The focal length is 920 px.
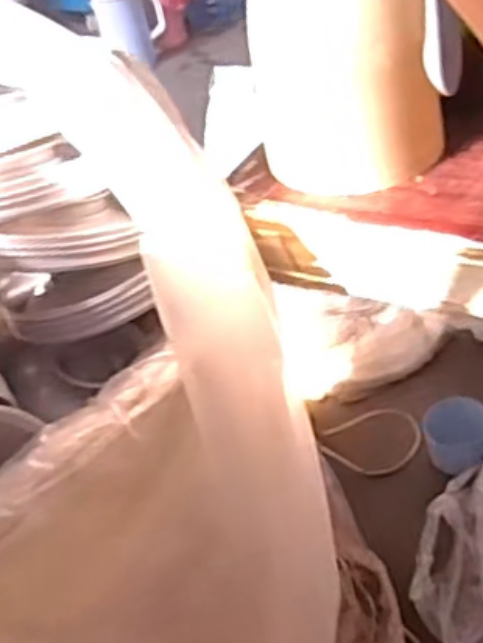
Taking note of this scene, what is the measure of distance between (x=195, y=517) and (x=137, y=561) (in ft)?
0.15

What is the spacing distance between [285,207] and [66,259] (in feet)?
0.52

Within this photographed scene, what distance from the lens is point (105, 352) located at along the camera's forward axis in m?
0.67

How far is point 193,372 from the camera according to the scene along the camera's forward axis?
577 mm

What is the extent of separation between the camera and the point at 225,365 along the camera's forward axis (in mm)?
578

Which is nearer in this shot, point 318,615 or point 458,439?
point 318,615

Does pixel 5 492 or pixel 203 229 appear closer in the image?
pixel 5 492

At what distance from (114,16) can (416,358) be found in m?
1.56

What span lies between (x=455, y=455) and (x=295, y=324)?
0.39 m

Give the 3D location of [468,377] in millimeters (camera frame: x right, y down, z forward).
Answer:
(357, 88, 1430)

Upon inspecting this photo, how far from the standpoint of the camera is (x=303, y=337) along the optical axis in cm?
160.2

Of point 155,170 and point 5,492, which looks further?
point 155,170

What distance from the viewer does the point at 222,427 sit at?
0.58m

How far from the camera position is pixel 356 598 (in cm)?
82.5

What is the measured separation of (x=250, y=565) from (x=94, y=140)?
28.9cm

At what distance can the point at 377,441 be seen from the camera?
1437mm

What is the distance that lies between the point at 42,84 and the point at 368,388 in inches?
38.83

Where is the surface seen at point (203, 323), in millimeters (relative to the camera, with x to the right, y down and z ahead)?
(-22, 0, 571)

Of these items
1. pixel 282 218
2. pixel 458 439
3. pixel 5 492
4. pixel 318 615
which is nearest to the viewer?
pixel 5 492

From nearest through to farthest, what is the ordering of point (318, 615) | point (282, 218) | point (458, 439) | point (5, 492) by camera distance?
point (5, 492)
point (318, 615)
point (282, 218)
point (458, 439)

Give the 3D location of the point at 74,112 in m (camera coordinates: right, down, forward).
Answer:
(-0.110, -0.140, 0.620)

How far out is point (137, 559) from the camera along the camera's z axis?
631mm

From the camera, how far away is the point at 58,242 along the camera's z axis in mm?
616
